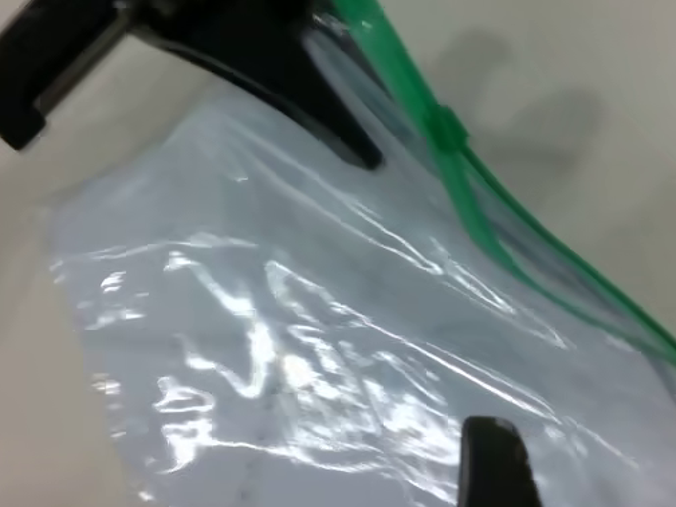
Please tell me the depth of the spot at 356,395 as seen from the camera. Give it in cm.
32.9 cm
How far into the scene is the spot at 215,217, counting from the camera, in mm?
379 mm
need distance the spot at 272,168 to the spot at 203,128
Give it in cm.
4.6 cm
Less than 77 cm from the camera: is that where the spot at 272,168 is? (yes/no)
Yes
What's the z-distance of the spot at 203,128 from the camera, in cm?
39.5 cm
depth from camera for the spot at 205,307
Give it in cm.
36.5 cm
